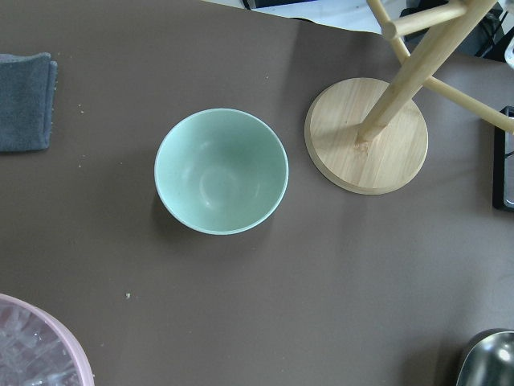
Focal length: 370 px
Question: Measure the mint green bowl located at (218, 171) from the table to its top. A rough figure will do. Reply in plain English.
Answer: As it sits, the mint green bowl located at (218, 171) is 2 in tall.

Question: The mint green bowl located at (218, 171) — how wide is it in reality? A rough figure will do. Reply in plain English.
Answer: To fit around the mint green bowl located at (218, 171), the fingers should spread 5 in.

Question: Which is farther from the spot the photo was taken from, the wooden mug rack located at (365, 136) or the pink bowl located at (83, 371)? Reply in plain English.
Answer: Between the wooden mug rack located at (365, 136) and the pink bowl located at (83, 371), the more distant from the lens is the wooden mug rack.

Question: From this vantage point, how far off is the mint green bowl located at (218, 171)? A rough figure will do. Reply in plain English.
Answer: The depth at the mint green bowl located at (218, 171) is 17 in.

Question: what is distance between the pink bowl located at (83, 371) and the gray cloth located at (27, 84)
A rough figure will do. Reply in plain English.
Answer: The estimated distance from the gray cloth located at (27, 84) to the pink bowl located at (83, 371) is 13 in.

